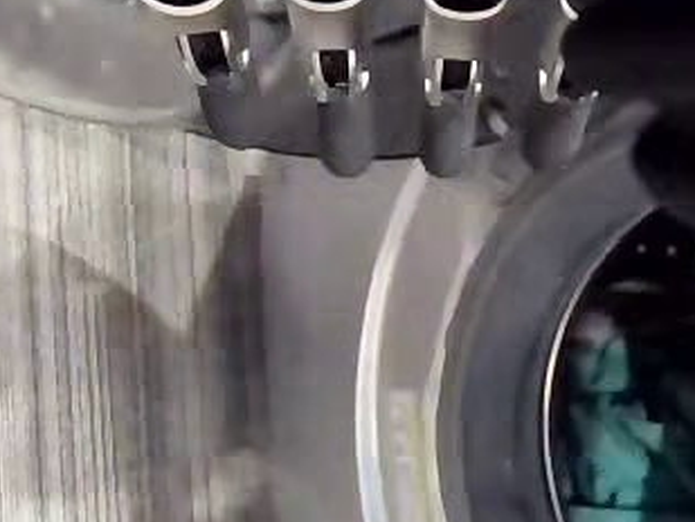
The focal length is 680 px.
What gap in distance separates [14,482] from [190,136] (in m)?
0.300

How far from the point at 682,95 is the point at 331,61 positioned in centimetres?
11.0

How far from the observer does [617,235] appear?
0.363 meters

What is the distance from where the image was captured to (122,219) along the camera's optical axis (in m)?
0.603

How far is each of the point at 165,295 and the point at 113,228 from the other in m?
0.067

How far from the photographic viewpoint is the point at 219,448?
605 mm

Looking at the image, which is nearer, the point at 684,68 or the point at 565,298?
the point at 684,68

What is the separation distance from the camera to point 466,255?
1.340 feet

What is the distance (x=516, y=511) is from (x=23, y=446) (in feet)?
1.209

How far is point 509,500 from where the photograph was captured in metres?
0.384

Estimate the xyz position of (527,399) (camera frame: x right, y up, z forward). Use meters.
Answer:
(0.106, -0.082, 0.390)

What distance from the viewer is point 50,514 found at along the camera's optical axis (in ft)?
1.812

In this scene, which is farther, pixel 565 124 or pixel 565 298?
pixel 565 298

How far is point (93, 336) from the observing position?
58.1 centimetres

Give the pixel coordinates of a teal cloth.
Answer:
(617, 466)

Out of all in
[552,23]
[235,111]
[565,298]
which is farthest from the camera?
[565,298]

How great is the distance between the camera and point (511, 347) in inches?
15.22

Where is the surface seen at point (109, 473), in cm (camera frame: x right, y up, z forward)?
(-17.8, -16.4, 57.1)
